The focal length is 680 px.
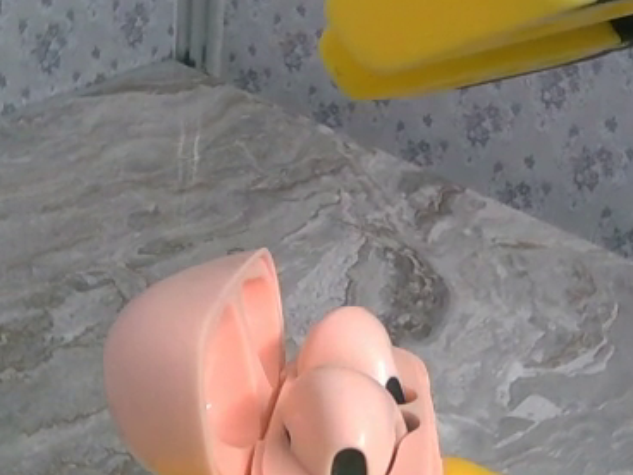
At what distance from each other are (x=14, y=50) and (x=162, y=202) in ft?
0.760

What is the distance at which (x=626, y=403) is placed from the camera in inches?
17.25

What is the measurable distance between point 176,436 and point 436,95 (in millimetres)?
672

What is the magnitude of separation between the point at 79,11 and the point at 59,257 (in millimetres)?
324

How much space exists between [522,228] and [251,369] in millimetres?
557

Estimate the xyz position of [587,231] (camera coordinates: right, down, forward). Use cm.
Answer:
(27.0, -0.6, 67.0)

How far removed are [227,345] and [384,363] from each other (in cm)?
1.7

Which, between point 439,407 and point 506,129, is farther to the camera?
point 506,129

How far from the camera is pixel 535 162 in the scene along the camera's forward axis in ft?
2.192

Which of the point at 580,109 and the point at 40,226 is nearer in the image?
the point at 40,226

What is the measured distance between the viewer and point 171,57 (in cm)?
82.0

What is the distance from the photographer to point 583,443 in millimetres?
405

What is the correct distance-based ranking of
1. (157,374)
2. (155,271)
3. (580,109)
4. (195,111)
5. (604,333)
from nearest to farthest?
1. (157,374)
2. (155,271)
3. (604,333)
4. (580,109)
5. (195,111)

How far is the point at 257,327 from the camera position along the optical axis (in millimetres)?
75

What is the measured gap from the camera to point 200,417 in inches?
2.37

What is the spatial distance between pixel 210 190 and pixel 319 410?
50.6 centimetres

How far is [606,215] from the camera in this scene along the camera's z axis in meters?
0.652

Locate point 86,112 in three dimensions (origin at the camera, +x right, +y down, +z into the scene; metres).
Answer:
(-0.213, -0.115, 0.627)

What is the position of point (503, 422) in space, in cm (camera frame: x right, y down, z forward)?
(11.4, 11.2, 40.7)

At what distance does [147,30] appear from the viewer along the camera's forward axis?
766 millimetres

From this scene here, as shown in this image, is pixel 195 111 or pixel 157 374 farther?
pixel 195 111

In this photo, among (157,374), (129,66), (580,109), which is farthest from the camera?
(129,66)

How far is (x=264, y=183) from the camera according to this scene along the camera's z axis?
0.581 metres
